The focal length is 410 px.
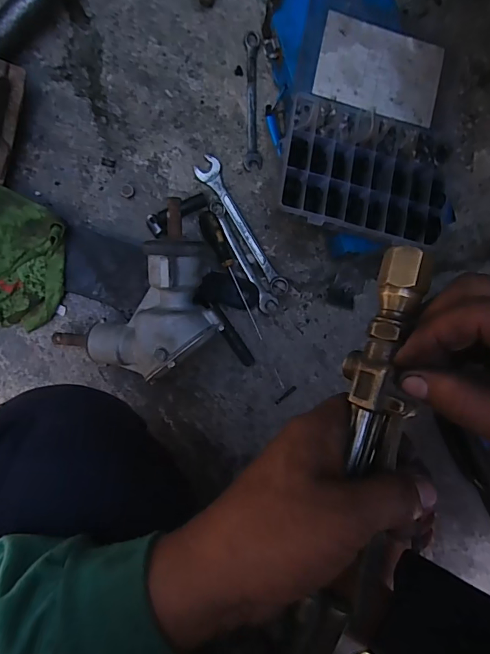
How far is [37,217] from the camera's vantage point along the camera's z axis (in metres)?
0.498

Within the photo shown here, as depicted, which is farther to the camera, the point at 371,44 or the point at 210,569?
the point at 371,44

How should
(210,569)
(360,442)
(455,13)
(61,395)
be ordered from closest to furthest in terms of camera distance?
(210,569), (360,442), (61,395), (455,13)

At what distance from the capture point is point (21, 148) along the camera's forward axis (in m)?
0.522

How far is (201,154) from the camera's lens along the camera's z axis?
0.545 m

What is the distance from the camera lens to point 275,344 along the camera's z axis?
0.567 meters

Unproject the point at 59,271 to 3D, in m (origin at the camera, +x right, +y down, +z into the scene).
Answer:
(-0.234, -0.070, 0.510)

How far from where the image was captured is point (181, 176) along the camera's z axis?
21.56 inches

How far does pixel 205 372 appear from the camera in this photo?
55.8cm

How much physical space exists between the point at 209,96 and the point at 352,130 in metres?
0.188

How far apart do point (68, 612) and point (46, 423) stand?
0.327ft

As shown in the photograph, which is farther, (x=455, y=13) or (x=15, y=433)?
(x=455, y=13)

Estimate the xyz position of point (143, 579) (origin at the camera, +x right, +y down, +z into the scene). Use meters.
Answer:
(-0.043, 0.106, 0.170)

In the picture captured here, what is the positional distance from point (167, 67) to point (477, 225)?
0.466 metres

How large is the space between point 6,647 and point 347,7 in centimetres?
63.4

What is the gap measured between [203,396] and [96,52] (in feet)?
1.552

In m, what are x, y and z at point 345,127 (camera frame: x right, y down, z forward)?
(0.114, -0.226, 0.460)

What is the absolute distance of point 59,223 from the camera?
0.492 m

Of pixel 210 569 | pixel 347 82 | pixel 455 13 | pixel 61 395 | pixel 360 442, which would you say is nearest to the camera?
pixel 210 569

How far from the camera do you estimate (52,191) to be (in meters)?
0.526

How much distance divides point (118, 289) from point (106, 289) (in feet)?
0.056

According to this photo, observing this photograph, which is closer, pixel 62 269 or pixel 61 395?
pixel 61 395

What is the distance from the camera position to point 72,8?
52.1 cm
